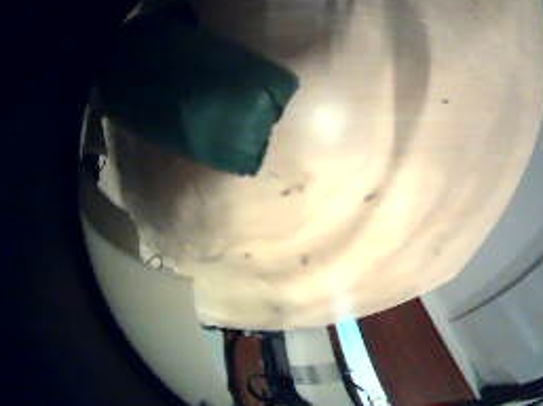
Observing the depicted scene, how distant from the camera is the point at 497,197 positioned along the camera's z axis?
3.9 centimetres

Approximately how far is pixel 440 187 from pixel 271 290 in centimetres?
13.9

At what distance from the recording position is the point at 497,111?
11 millimetres

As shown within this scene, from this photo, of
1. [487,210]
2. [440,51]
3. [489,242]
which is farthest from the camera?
[489,242]

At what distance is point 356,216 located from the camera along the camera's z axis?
68 millimetres

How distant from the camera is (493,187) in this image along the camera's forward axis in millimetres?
36

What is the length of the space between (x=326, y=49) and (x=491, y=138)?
101 millimetres

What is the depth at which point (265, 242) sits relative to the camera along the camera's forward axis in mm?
86

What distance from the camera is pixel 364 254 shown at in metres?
0.088

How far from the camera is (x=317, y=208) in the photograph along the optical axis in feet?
0.221

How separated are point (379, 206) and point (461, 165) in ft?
0.174

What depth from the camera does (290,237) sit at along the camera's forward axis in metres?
0.082

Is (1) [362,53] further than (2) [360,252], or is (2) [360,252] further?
(2) [360,252]

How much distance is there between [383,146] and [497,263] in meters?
0.941

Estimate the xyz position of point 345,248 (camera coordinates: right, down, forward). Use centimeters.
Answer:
(3.9, 2.7, 8.4)

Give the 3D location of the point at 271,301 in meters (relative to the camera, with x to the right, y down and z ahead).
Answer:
(-0.009, 0.088, 0.145)

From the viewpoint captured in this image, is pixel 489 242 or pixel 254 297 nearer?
pixel 254 297

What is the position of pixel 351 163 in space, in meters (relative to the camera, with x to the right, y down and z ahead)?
(0.028, -0.014, 0.051)

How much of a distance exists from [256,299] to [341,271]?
0.084 meters

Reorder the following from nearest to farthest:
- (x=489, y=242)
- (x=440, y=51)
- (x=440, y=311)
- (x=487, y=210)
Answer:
(x=440, y=51) < (x=487, y=210) < (x=489, y=242) < (x=440, y=311)

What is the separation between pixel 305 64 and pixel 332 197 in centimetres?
4.9

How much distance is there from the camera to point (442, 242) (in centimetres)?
7.8

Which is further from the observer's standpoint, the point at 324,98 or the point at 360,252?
the point at 360,252
